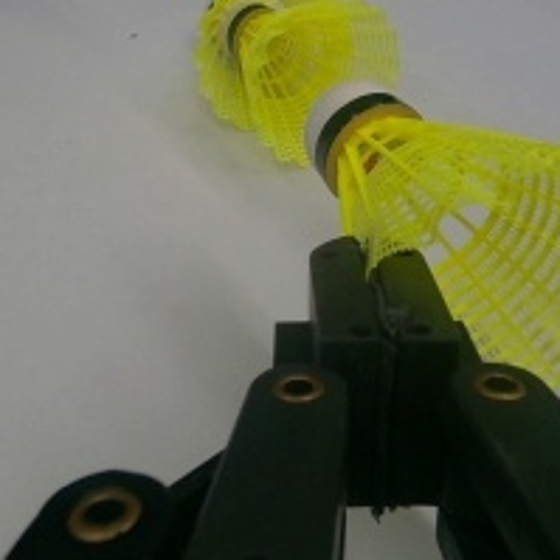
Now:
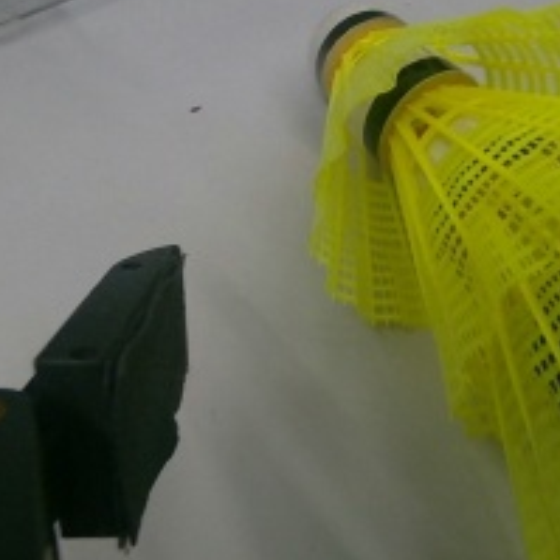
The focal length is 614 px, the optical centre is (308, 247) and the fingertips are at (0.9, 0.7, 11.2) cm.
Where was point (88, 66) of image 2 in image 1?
[70, 11]
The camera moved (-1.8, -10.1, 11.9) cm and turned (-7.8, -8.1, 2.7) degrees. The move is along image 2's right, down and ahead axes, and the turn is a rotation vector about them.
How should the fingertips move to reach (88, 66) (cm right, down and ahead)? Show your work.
In image 1: (70, 11)
Lens distortion: small
Corrected for the turn = (70, 11) rotated by (7.8, 8.1, -2.7) degrees = (141, -67)
Shift in y = -67 - 66 = -133 px
Pixels from centre = -67 - 247 = -314 px
Depth = (focal length * move down - pixels from centre * move ahead) / shift = (614 * (-10.1) - (-314) * 11.9) / (-133) = (-6201.4 - (-3736.6)) / (-133) = -2464.8 / (-133) = 18.5 cm
Right of the camera = (x - centre x) * depth / focal length = (88 - 308) * 18.5 / 614 = -6.6 cm
Down from the camera = (y - centre y) * depth / focal length = (66 - 247) * 18.5 / 614 = -5.5 cm
From the fingertips = (right, down, depth) - fingertips = (-6.6, -5.5, 18.5) - (0.9, 0.7, 11.2) = (-7.5, -6.2, 7.3) cm
Would closing now pinch that exact spot? no
